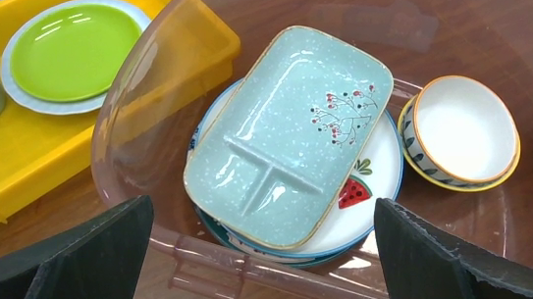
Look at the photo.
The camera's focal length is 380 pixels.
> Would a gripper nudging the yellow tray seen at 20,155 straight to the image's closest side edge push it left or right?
Left
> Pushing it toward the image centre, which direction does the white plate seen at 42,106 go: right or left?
Right
